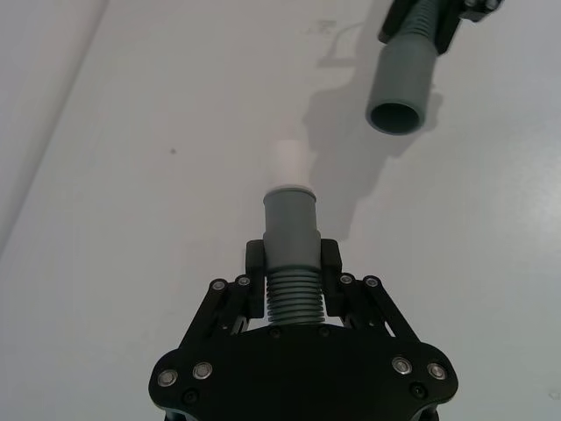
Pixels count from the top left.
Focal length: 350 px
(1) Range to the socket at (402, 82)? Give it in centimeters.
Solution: roughly 15.6 cm
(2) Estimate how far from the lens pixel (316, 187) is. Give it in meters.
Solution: roughly 0.279 m
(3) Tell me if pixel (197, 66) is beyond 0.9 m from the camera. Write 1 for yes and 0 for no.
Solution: 0
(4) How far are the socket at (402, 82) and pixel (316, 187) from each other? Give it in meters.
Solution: roughly 0.131 m
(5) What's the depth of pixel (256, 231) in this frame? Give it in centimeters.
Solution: roughly 28.3 cm
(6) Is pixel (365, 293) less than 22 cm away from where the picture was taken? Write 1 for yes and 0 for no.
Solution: 1
